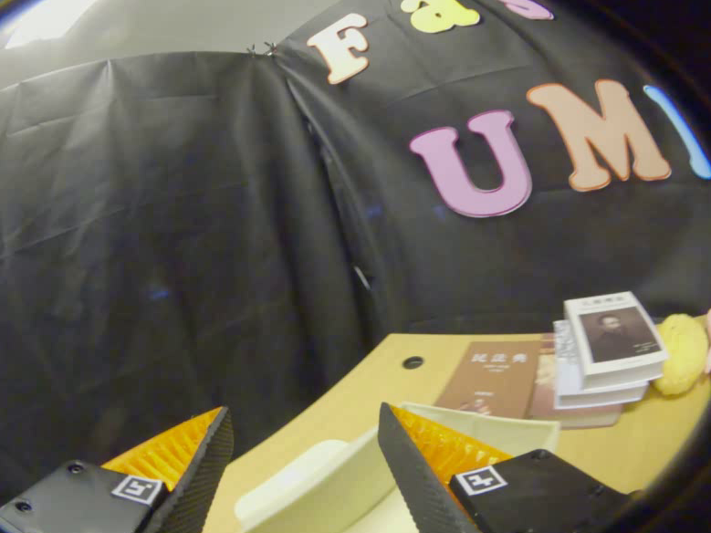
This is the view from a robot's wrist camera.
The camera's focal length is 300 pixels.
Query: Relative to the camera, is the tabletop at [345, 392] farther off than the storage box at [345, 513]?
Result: Yes
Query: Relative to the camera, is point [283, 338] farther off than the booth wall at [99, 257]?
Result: Yes
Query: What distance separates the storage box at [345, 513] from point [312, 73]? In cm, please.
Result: 140.6cm
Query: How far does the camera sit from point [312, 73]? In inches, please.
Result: 37.2in
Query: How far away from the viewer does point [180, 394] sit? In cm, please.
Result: 57.7cm
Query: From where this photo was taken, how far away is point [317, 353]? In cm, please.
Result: 89.6cm
